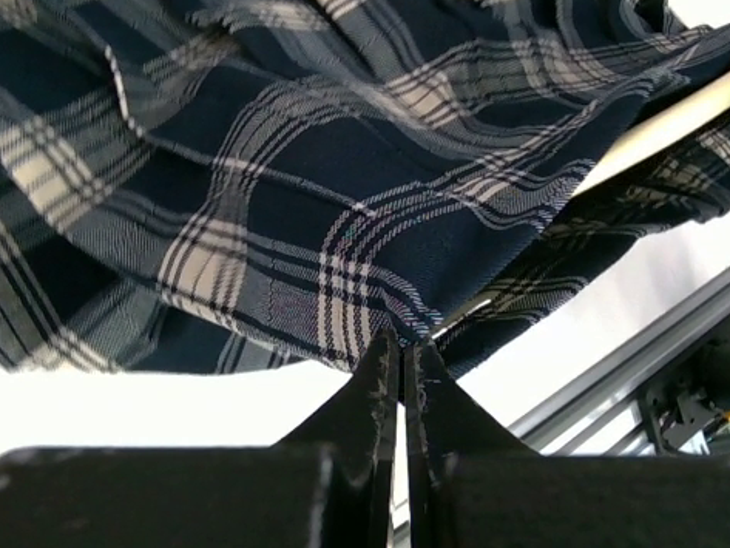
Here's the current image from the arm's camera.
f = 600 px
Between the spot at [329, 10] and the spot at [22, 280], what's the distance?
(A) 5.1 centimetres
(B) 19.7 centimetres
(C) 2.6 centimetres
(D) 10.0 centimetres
(B)

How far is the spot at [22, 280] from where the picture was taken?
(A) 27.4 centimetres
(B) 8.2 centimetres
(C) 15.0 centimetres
(A)

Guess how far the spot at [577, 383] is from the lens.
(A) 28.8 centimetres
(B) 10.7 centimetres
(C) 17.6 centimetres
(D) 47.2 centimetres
(D)

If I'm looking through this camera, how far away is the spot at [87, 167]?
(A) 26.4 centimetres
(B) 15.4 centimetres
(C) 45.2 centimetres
(A)

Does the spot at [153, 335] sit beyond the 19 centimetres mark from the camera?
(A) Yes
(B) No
(A)

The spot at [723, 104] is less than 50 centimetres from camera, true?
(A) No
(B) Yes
(B)

